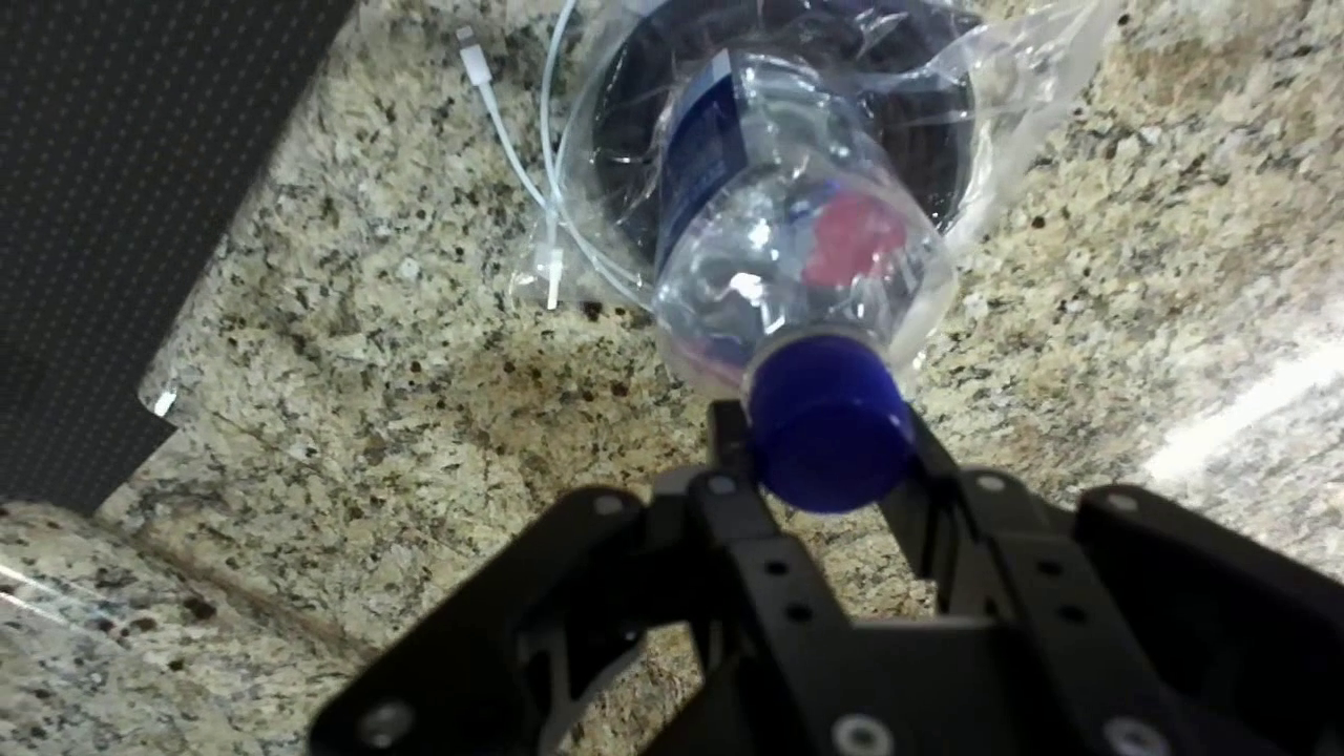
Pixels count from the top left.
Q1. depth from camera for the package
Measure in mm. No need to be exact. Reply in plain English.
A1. Measured from the camera, the package is 264 mm away.

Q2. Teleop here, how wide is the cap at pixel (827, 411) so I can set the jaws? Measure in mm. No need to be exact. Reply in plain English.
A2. The true width of the cap at pixel (827, 411) is 29 mm.

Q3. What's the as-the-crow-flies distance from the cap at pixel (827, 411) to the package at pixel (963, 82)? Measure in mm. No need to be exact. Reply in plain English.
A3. A string stretched from the cap at pixel (827, 411) to the package at pixel (963, 82) would measure 182 mm.

